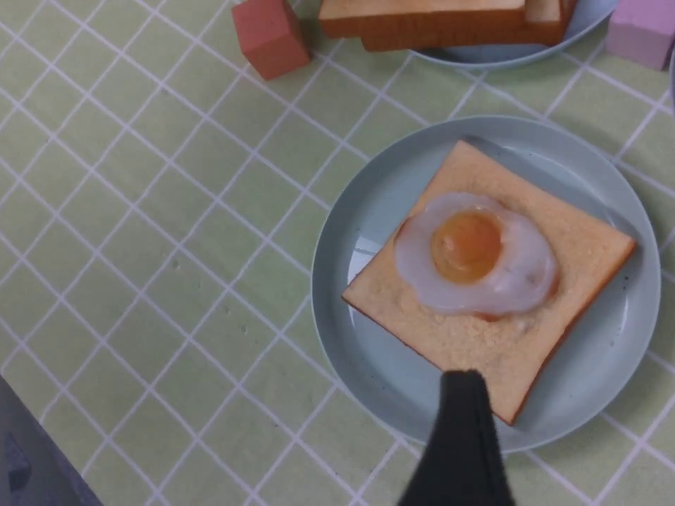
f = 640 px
1. Find the distance between the spot at pixel [585, 393] and the spot at pixel [176, 46]. Give it in inches. A rough figure will do. Return JSON.
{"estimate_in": 14}
2. Find the depth of the spot at pixel [176, 46]. Give it in inches. A rough figure will do. Return JSON.
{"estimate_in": 19}
3. How far do you reckon the spot at pixel [303, 102] is from the spot at pixel [607, 140] (inches)? A rough figure will do. Return JSON.
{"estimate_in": 8}
4. How far does the spot at pixel [607, 140] lie from the point of view of this shot (inches)? A rough figure will do. Return JSON.
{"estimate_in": 14}
5. Order the spot at pixel [16, 135] and the spot at pixel [585, 393] by distance to the camera: which is closest? Return JSON.
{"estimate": "spot at pixel [585, 393]"}
